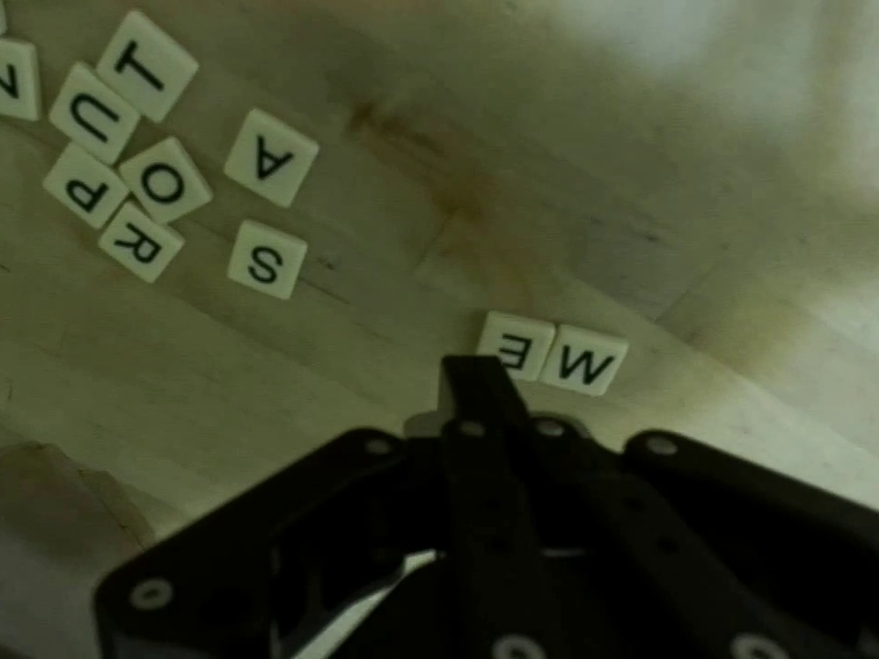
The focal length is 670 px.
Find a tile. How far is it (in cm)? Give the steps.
Pixel: (274, 152)
Endpoints: (236, 140), (305, 176)
Span in pixels = √((305 − 236)² + (176 − 140)²) = 78 px
True span ≈ 1.9 cm
Depth = focal length × true span ÷ span in pixels = 670 × 1.9 ÷ 78 = 16.3 cm
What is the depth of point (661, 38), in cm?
14.0
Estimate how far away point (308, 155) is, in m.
0.164
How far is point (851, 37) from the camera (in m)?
0.134
